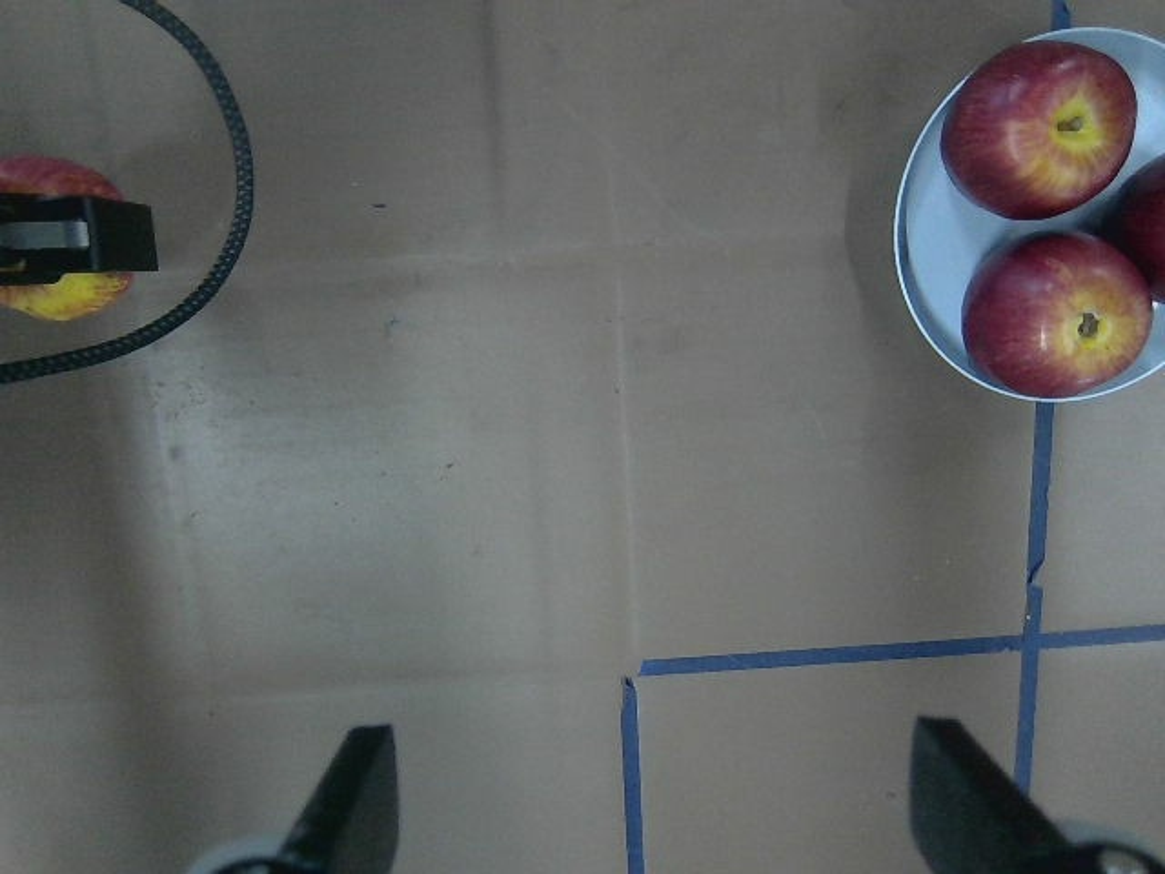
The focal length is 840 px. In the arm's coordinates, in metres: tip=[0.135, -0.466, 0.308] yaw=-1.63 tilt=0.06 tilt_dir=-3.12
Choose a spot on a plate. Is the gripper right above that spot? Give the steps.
Plate: pixel (943, 235)
Going straight down, the gripper lands at: (607, 459)
Gap right in the picture ≈ 0.176 m
Gap up in the picture ≈ 0.118 m
Picture right, in the arm's axes = (cos(yaw), sin(yaw)) = (cos(-1.63), sin(-1.63)) = (-0.059, -0.998)
Picture up, in the arm's axes = (-sin(yaw), cos(yaw)) = (0.998, -0.059)
Move = gap right × picture right + gap up × picture up = 0.176 × (-0.059, -0.998) + 0.118 × (0.998, -0.059) = (0.107, -0.183) m
New position = tip + move = (0.135, -0.466) + (0.107, -0.183) = (0.242, -0.649) m
Length of the move = √(0.107² + (-0.183)²) = 0.212 m
Lined up (within 0.02 m)? 0.212 ≥ 0.02, so no
